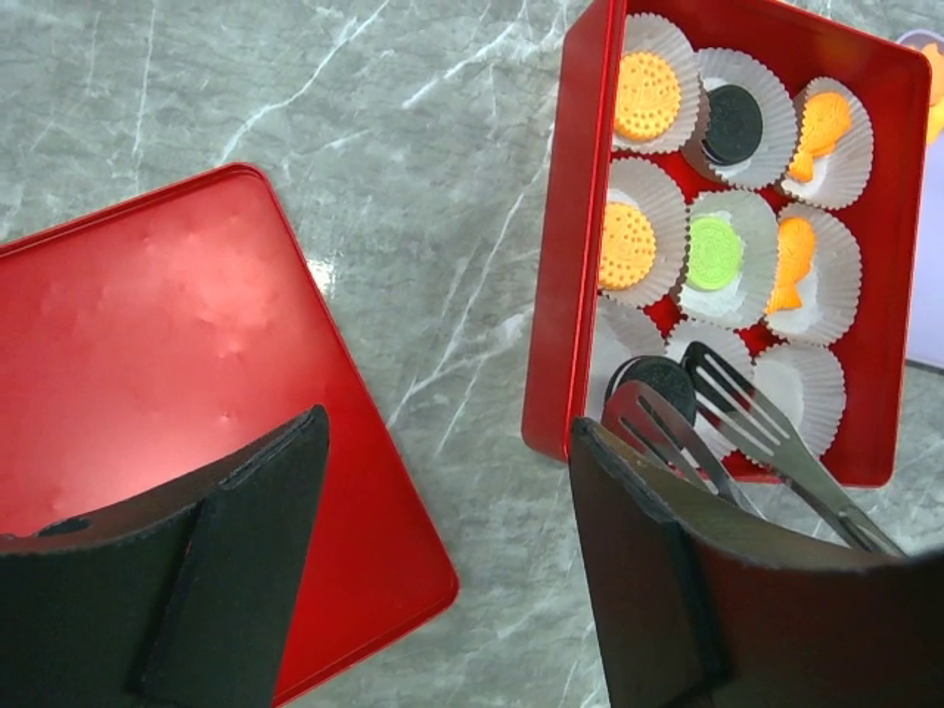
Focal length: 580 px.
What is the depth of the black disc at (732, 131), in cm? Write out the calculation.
Physical size: about 4.6 cm
Edges: (729, 164), (738, 86)
Size in the image = sqrt((738 - 729)^2 + (164 - 86)^2) = 79 px
Distance = focal length * physical size / size in the image = 580 * 4.6 / 79 = 33.8 cm
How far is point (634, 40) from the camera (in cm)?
32.0
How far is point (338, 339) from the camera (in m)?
0.290
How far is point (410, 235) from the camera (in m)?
0.304
